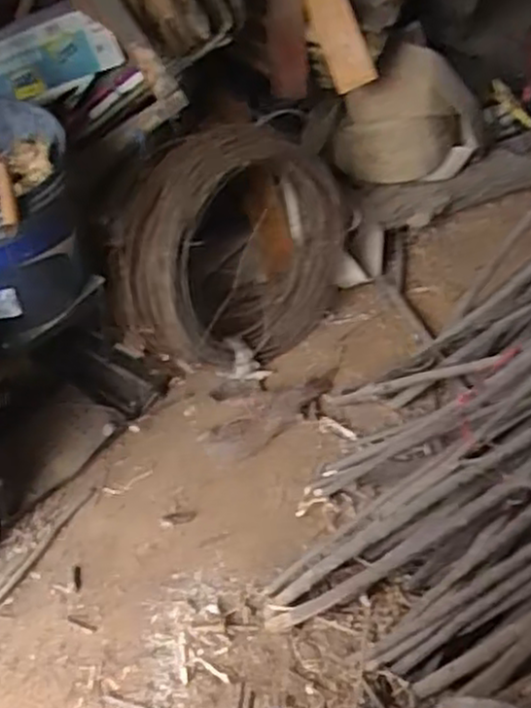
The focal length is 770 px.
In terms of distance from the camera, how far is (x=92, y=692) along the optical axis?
1487 mm

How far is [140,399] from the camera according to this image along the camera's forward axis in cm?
202.7

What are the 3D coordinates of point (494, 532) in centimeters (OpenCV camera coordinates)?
(38.9, 30.4, 131.3)

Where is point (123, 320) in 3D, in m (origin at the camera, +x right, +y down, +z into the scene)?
(-0.376, -0.088, 2.016)

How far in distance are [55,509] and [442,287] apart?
4.483 feet

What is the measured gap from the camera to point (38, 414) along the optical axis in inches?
75.14

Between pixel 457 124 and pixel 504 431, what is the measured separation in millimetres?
1290

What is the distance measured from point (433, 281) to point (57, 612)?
1.506 m

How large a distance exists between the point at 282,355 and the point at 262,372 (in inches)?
5.05

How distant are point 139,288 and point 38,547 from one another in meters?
0.648

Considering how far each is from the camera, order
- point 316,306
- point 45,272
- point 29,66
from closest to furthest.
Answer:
1. point 45,272
2. point 29,66
3. point 316,306

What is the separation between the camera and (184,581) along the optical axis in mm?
1655

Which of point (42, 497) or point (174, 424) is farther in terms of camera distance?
point (174, 424)

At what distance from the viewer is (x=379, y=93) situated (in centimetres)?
227.0

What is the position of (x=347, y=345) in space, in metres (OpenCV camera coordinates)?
(0.242, -0.024, 2.284)

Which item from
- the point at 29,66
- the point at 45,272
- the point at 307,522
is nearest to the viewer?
the point at 45,272

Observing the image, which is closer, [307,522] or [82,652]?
[82,652]

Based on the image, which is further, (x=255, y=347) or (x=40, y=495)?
(x=255, y=347)

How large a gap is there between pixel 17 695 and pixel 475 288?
60.85 inches

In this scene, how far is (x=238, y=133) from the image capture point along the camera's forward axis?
178.9 cm

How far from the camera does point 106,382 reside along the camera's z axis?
80.60 inches

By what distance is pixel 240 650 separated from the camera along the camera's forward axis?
1542 millimetres

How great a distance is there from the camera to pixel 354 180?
101.32 inches
